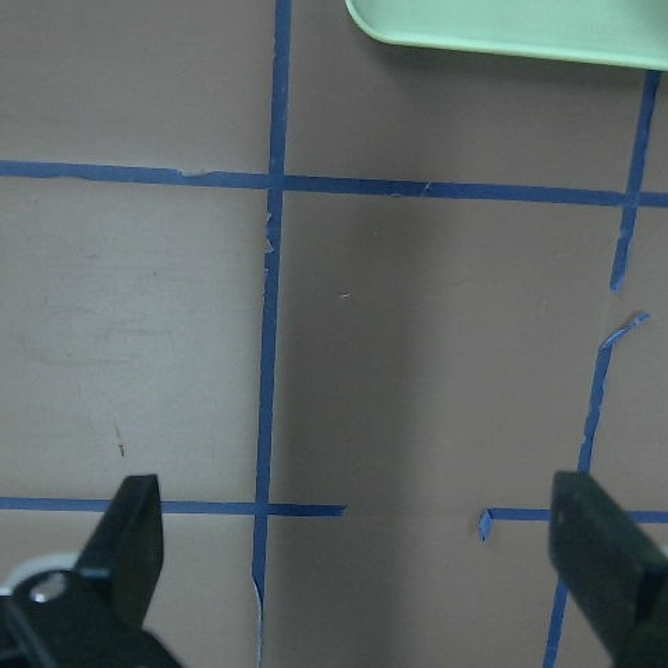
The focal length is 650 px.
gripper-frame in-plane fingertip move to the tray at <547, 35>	right by 132 mm, up by 169 mm
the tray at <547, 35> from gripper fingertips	361 mm
